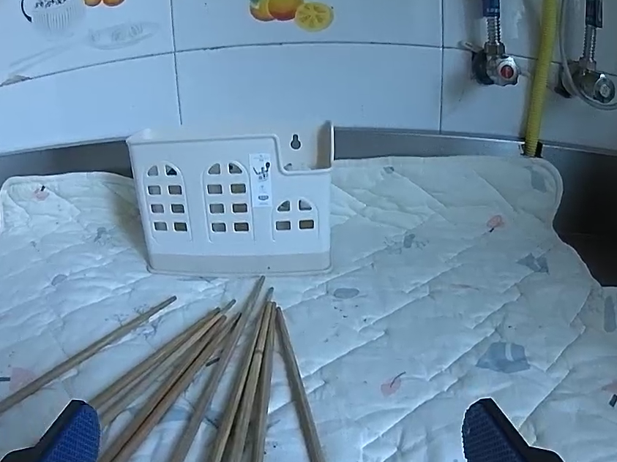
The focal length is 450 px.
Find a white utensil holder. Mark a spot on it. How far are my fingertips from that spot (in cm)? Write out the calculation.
Where the fingertips would meet: pixel (281, 402), depth ≈ 12.9 cm
White utensil holder: pixel (225, 201), depth ≈ 41.3 cm
Ahead = object depth − fingertip depth = 41.3 − 12.9 = 28.4 cm
Right of the fingertips ≈ -5.0 cm
Down from the fingertips ≈ -10.8 cm
Distance = √(ahead² + right² + down²) = √(28.4² + (-5.0)² + (-10.8)²) = 30.8 cm
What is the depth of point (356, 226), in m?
0.537
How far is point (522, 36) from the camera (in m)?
0.436
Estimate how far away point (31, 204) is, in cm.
58.8
